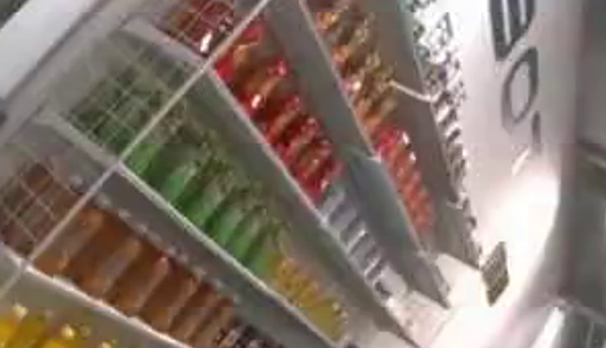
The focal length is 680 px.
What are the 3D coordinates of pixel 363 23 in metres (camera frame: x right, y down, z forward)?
(0.179, -0.422, 1.964)

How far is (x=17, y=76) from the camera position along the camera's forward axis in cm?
156.0

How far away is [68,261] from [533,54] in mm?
2971

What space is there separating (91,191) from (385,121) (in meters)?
1.210

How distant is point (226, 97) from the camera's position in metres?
1.665

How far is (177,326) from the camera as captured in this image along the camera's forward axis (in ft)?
6.880

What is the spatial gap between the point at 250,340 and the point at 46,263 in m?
1.239

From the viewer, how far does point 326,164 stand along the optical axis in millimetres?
2254

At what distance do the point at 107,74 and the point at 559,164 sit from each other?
4.483 m

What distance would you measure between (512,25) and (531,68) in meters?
0.527

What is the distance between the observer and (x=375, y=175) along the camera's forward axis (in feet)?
8.420

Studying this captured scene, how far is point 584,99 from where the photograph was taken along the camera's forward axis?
16.249 ft

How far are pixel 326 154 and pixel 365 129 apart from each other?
158 mm

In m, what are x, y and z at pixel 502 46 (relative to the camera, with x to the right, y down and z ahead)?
(1.030, -0.656, 3.442)

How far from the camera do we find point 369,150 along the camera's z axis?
2367mm

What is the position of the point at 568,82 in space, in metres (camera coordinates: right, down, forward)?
(1.805, -0.623, 4.472)

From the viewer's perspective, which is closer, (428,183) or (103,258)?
(103,258)

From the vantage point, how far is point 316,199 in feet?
7.525

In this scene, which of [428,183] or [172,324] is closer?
[172,324]

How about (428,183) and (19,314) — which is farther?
(428,183)

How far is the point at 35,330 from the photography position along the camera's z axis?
1.646m
